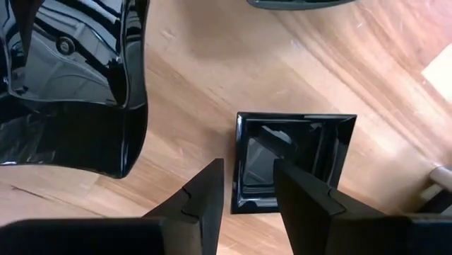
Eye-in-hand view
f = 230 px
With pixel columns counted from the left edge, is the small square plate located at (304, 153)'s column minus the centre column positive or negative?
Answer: positive
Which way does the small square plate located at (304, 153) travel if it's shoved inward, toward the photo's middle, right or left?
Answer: left
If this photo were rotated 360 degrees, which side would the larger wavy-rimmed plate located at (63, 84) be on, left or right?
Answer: left
